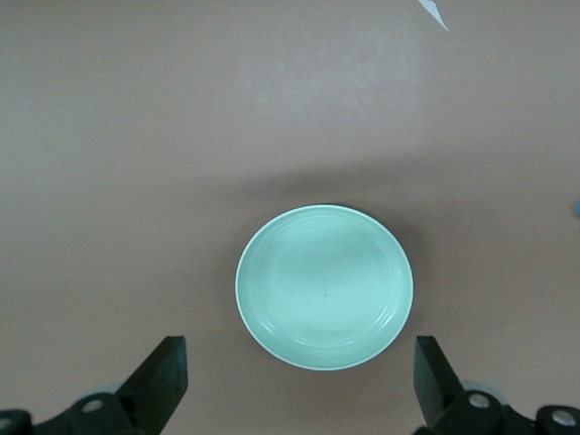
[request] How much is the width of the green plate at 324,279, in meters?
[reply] 0.197 m
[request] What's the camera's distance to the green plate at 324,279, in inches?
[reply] 17.8 in
